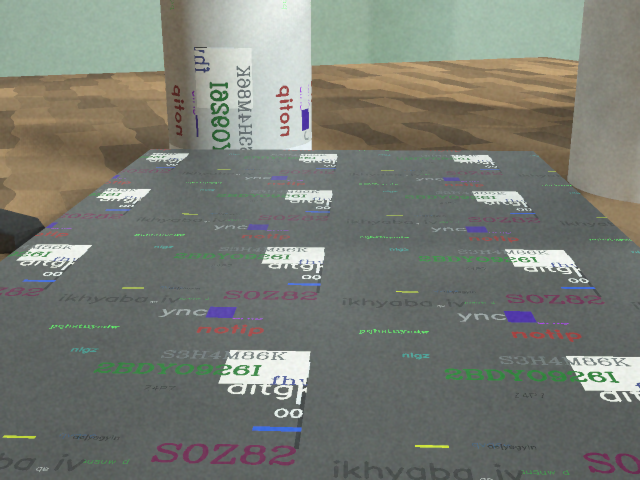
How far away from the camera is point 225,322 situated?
0.133 metres

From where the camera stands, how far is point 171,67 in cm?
28.9

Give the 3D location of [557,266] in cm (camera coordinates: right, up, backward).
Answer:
(4.9, -0.5, -15.9)

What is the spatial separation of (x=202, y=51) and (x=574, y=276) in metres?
0.172

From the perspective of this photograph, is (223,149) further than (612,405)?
Yes

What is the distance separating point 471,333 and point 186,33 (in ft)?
0.622

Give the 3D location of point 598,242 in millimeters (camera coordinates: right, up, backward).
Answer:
(63, -1, -175)

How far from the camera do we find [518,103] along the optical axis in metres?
0.521

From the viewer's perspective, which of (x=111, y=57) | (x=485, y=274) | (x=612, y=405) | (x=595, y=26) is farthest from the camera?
(x=111, y=57)

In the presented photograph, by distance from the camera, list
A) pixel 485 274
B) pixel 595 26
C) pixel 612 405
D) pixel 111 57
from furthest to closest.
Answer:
pixel 111 57
pixel 595 26
pixel 485 274
pixel 612 405

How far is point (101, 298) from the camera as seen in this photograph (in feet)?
0.471

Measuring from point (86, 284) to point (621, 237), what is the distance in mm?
118

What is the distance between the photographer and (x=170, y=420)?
0.336 feet

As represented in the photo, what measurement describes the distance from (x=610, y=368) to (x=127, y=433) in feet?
0.231

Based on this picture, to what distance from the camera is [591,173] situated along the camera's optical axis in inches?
11.24

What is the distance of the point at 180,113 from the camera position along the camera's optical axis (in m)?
0.291

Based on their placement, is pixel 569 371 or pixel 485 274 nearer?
pixel 569 371

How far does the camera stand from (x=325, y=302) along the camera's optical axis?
0.464ft

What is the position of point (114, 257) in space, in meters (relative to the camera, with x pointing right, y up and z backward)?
(-0.044, -0.004, -0.166)

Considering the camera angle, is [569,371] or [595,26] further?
[595,26]

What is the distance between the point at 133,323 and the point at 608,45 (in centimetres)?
20.8

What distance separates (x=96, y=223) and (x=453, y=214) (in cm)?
8.9

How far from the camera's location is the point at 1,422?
0.102 meters
